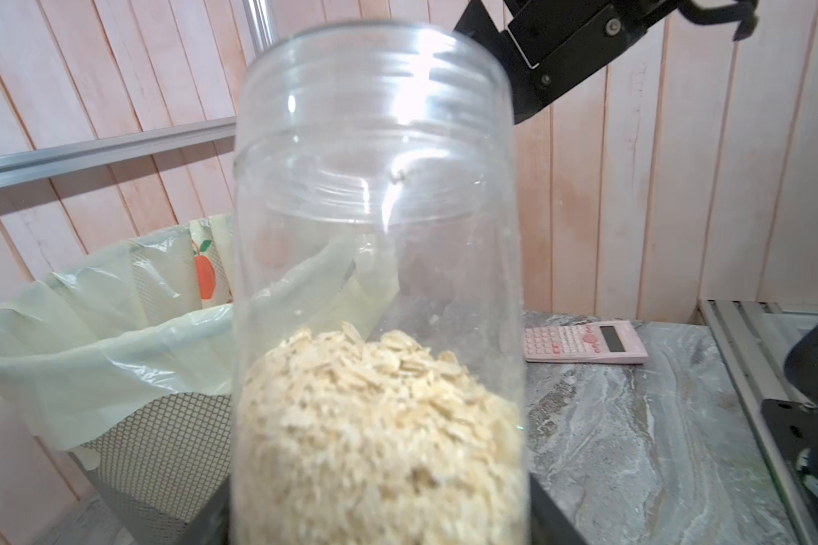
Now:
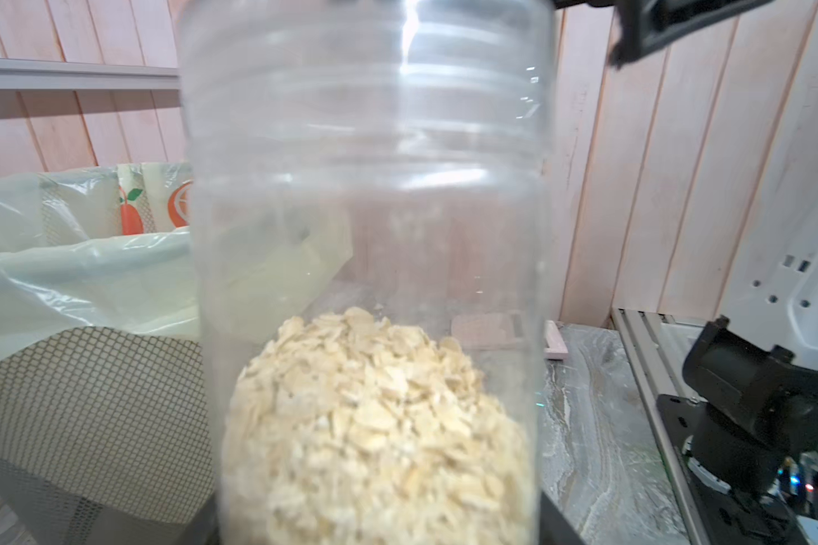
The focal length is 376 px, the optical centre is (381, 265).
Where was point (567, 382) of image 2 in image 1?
[649, 388]
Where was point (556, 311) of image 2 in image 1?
[631, 309]
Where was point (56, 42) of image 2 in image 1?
[133, 115]
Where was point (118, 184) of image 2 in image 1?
[191, 238]
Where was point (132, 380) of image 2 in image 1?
[214, 431]
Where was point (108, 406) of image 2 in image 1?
[197, 453]
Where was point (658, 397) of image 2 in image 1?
[763, 402]
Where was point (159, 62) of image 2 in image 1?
[217, 114]
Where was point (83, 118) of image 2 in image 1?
[159, 176]
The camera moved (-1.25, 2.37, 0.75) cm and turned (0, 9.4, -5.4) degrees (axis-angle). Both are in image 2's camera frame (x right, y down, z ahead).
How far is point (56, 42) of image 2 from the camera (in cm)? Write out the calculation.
Same point in image 1: (133, 115)
Lens distortion: small, but non-square pixels can throw off triangulation
Depth ≈ 48.7 cm
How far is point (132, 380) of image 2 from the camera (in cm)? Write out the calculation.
Same point in image 1: (214, 431)
Lens distortion: small, but non-square pixels can throw off triangulation
Depth ≈ 18.8 cm
